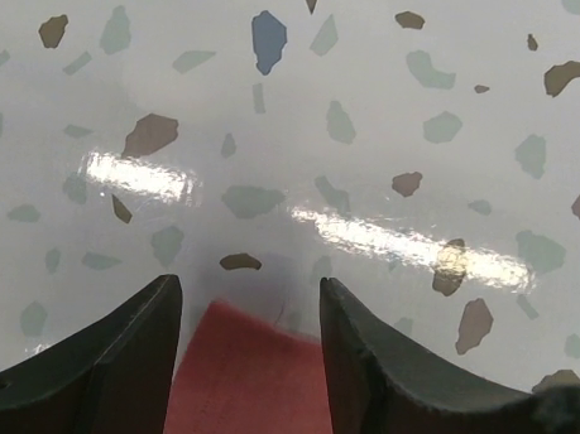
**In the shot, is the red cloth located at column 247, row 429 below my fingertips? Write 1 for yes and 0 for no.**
1

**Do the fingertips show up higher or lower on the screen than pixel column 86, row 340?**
higher

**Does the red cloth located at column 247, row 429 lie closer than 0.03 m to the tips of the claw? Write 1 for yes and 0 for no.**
0

